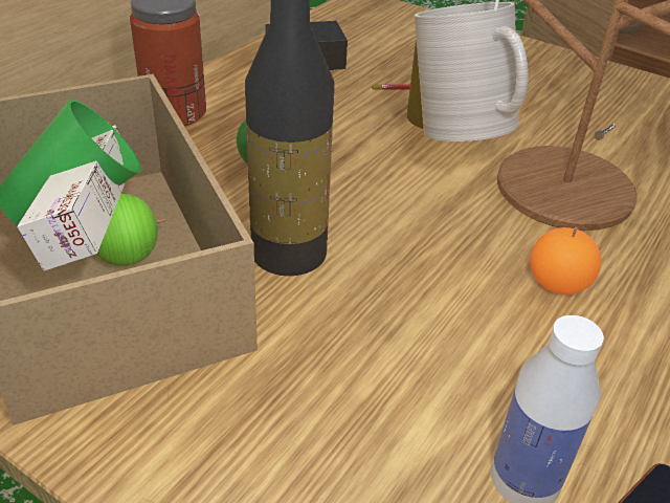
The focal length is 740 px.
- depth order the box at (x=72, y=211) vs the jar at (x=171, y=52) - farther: jar
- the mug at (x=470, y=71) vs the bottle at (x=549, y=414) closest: bottle
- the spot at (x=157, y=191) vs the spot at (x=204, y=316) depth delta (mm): 221
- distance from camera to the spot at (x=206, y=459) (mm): 551
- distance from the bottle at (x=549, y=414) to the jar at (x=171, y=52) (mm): 601
